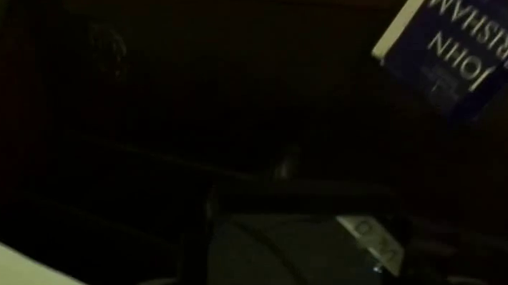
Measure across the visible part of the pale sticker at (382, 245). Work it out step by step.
True span ~ 2.1 cm
Opposite edges: (352, 215), (402, 266)
Apparent span = sqrt((402 - 352)**2 + (266 - 215)**2) = 71 px
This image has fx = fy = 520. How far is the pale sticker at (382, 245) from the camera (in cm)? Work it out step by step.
Depth = focal length * true span / apparent span = 520 * 2.1 / 71 = 15.4 cm
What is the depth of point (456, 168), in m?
0.51
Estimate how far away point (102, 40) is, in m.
0.65
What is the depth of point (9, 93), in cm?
68.9
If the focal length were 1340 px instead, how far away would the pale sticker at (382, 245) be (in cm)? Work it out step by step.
Depth = focal length * true span / apparent span = 1340 * 2.1 / 71 = 39.6 cm
